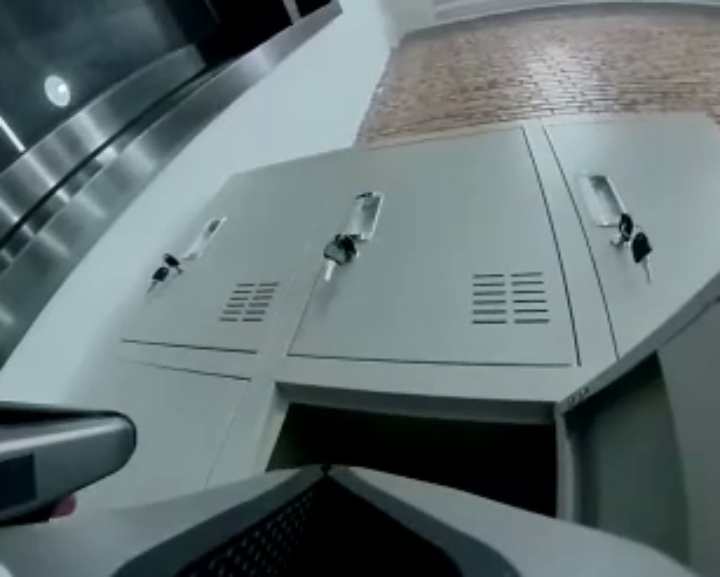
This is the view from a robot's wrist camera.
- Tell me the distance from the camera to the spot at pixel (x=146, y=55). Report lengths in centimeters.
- 79 cm
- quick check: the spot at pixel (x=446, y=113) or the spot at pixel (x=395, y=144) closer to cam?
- the spot at pixel (x=395, y=144)
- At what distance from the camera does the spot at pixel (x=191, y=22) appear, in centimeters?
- 94 cm
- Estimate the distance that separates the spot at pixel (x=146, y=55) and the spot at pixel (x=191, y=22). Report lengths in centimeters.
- 27 cm
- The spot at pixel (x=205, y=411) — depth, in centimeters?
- 34 cm
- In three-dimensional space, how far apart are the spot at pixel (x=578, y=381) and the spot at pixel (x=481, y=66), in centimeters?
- 207 cm
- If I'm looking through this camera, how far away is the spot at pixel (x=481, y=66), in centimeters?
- 177 cm
